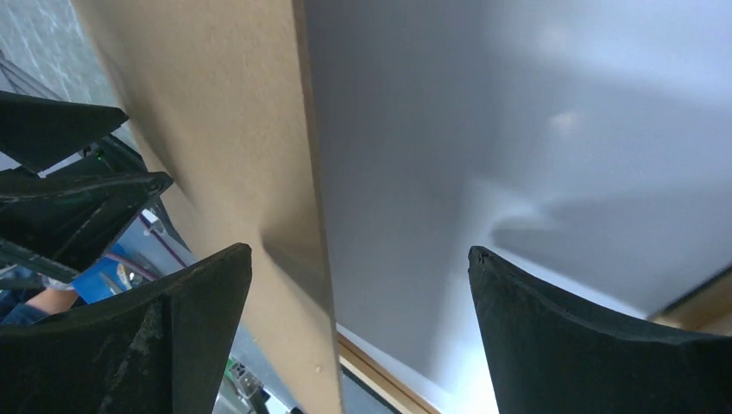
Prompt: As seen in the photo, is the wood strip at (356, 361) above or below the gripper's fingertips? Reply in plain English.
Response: The wood strip at (356, 361) appears below the gripper's fingertips in the photo.

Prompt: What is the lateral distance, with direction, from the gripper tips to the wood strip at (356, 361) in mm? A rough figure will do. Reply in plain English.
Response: That's 8 millimeters left.

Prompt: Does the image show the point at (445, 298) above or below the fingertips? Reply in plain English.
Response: The point at (445, 298) appears below the fingertips in the image.

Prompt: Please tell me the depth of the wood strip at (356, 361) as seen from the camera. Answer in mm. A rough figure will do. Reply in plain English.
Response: Roughly 317 millimeters from the viewpoint.

